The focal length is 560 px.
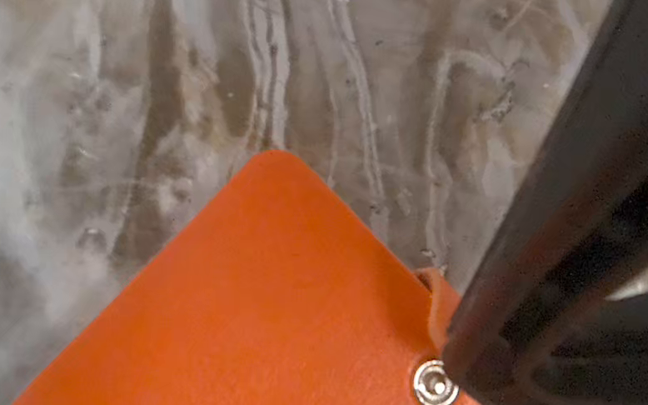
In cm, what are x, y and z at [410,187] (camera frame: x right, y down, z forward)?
(2.0, -0.2, 12.8)

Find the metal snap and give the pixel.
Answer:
(436,383)

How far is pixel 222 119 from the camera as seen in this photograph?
128mm

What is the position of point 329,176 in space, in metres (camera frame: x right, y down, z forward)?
(0.001, -0.005, 0.127)

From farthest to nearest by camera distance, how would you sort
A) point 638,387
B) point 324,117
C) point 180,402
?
point 324,117
point 180,402
point 638,387

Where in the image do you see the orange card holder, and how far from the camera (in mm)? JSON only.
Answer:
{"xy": [281, 387], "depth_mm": 97}

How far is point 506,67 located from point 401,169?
0.037m

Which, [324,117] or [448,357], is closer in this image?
[448,357]

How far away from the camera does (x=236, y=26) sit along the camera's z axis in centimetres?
13.5

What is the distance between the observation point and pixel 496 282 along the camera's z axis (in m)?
0.065

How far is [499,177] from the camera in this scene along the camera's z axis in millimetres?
131

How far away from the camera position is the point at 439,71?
13.7 cm

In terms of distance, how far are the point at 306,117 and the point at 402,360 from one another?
0.057 m

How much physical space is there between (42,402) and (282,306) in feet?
0.143

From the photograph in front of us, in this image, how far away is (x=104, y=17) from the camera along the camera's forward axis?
0.433 ft

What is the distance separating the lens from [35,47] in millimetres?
128

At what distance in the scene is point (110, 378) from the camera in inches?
3.78

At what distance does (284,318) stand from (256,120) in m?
0.047

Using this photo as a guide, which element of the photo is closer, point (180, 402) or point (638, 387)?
point (638, 387)
